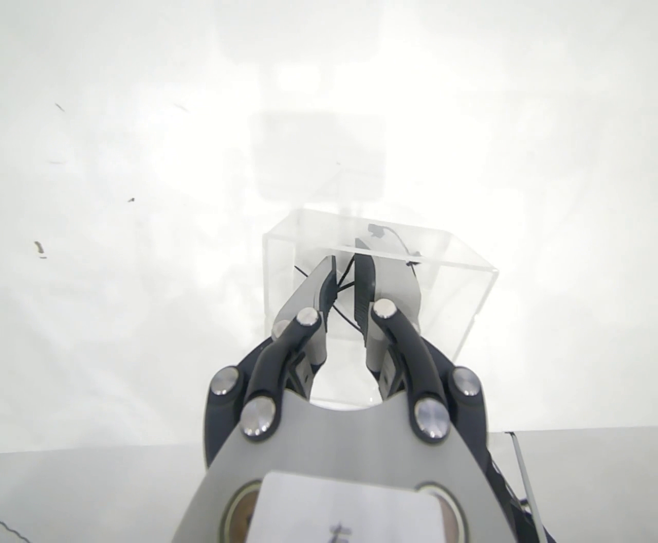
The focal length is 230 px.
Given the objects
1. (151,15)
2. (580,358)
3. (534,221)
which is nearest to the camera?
(151,15)

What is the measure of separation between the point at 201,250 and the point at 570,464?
7.444 feet

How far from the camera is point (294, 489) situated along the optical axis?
45 mm

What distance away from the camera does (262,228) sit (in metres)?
0.13

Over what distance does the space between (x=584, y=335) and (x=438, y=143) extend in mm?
167

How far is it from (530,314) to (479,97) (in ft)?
0.45

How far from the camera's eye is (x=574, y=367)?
0.17 meters

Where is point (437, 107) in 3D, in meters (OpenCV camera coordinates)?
(0.041, -0.068, 0.106)

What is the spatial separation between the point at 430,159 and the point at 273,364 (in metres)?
0.11

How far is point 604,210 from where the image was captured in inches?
4.83

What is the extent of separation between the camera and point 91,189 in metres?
0.13

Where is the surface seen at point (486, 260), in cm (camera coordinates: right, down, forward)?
(8.3, 0.4, 13.7)

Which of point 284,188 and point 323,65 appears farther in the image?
point 284,188

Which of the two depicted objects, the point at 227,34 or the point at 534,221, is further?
the point at 534,221

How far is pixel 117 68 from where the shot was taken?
4.08 inches

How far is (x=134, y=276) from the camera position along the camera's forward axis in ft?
0.49

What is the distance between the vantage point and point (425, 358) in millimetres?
71
